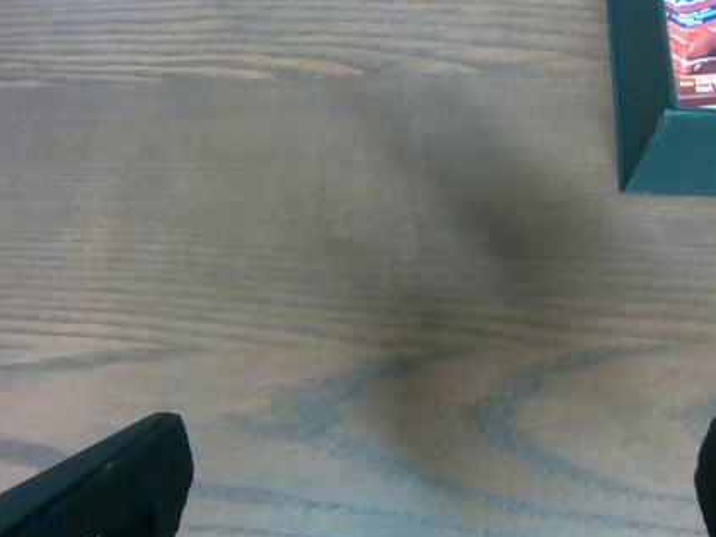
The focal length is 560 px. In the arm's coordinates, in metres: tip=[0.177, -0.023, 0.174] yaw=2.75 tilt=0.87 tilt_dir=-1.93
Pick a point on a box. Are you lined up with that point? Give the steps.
Box: at (694, 152)
Going straight down, the gripper lands at: (450, 475)
Offset right in the image ≈ 0.124 m
Offset up in the image ≈ 0.152 m
Image right, in the arm's axes = (cos(yaw), sin(yaw)) = (cos(2.75), sin(2.75)) = (-0.924, 0.382)
Image up, in the arm's axes = (-sin(yaw), cos(yaw)) = (-0.382, -0.924)
Move = offset right * image right + offset up * image up = 0.124 * (-0.924, 0.382) + 0.152 * (-0.382, -0.924) = (-0.173, -0.093) m
Goal = tip + move = (0.177, -0.023) + (-0.173, -0.093) = (0.004, -0.116) m
Distance to move = sqrt((-0.173)^2 + (-0.093)^2) = 0.196 m
Lined up (within 0.02 m)? 0.196 >= 0.02, so no
